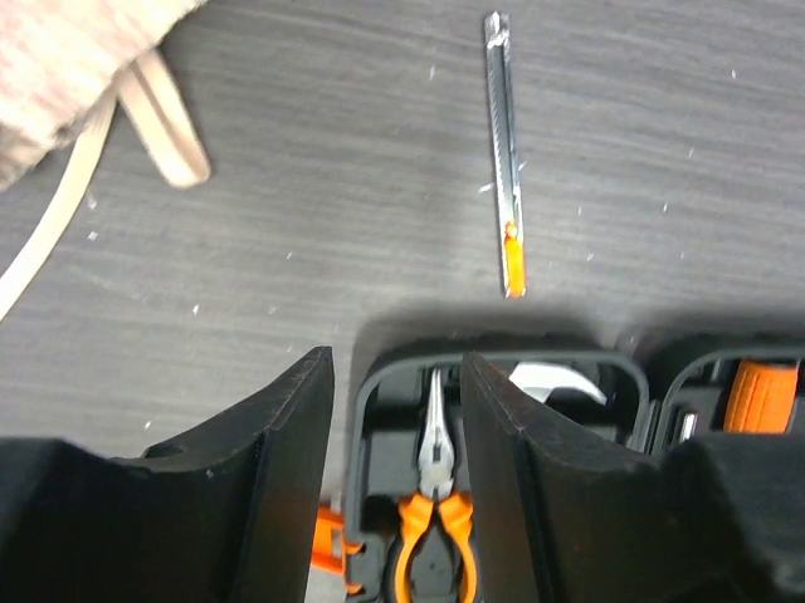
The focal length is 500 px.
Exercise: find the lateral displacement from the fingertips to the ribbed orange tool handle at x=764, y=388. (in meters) Around 0.183 m right.
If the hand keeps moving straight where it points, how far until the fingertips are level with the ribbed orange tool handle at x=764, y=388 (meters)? 0.041 m along the approach axis.
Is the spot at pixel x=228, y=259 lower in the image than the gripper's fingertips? No.
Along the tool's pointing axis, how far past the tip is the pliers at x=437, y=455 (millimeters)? The pliers at x=437, y=455 is 17 mm ahead.
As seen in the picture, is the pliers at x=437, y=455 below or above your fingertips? The pliers at x=437, y=455 appears below the fingertips in the picture.
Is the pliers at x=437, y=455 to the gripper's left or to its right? Hmm, right.
